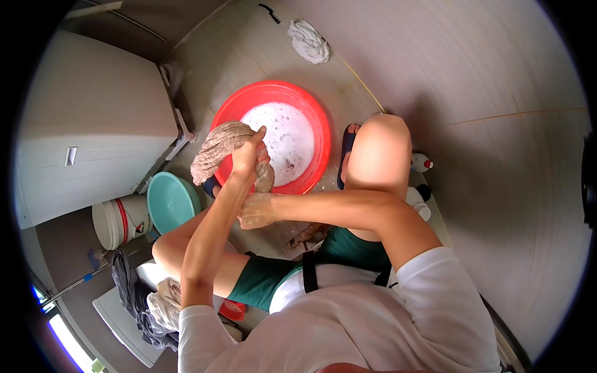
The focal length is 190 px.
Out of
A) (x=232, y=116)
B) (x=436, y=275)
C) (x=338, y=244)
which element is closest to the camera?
(x=436, y=275)

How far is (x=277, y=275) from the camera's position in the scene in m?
0.478

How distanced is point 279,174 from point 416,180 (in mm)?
580

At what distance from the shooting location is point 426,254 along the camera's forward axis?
0.566 feet

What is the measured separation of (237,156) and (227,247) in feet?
2.305

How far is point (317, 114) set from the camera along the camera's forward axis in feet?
2.041

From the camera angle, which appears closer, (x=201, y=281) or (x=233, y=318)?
(x=201, y=281)

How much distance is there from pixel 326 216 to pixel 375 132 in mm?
153

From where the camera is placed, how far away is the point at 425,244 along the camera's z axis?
197 mm

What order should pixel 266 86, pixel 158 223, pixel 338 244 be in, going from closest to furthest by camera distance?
pixel 338 244 < pixel 266 86 < pixel 158 223

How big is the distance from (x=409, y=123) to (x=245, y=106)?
62.6 centimetres

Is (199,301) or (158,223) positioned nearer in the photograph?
(199,301)

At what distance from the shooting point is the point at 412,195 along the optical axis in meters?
0.557

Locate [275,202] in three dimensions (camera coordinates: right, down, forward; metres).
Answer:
(-0.060, 0.043, 0.372)

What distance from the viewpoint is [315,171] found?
2.156ft

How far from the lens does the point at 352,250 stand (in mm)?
402

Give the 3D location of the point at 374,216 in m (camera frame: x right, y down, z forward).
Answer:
(0.097, 0.050, 0.254)

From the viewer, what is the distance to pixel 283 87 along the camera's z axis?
611mm

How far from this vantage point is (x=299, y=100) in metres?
0.643

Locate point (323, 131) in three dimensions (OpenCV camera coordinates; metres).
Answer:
(0.059, -0.166, 0.631)

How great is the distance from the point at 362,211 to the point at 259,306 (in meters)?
0.428

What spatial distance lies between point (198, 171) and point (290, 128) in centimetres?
44.9

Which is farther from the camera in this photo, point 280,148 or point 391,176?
point 280,148
